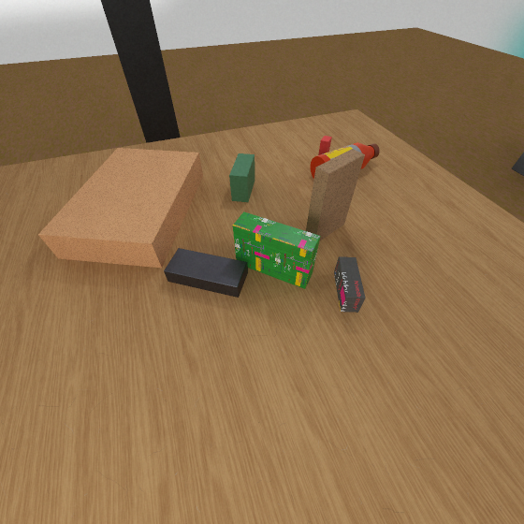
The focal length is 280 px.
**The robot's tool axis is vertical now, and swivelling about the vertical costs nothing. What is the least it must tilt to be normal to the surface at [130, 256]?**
90 degrees

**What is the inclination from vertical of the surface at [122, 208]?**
90 degrees

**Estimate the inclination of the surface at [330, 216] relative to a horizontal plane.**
90 degrees

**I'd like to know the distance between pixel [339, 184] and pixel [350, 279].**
14 centimeters

